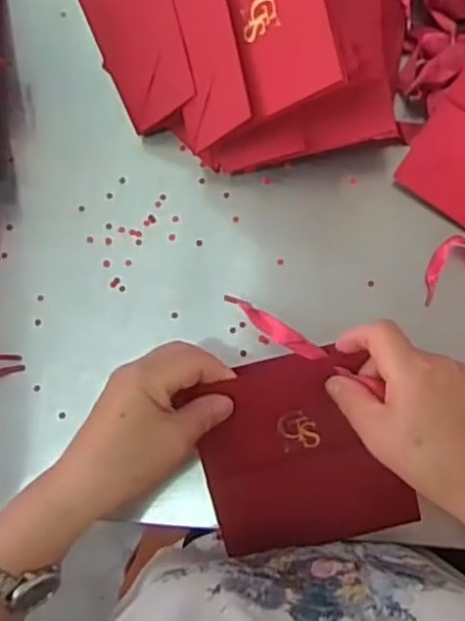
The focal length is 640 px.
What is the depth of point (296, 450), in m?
0.442
